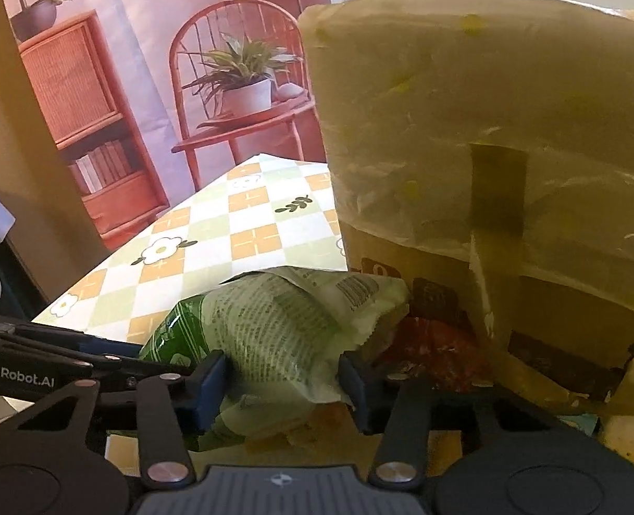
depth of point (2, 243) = 81 centimetres
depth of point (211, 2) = 83 centimetres
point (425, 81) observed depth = 16 centimetres
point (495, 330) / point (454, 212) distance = 7 centimetres
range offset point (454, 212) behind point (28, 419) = 14 centimetres
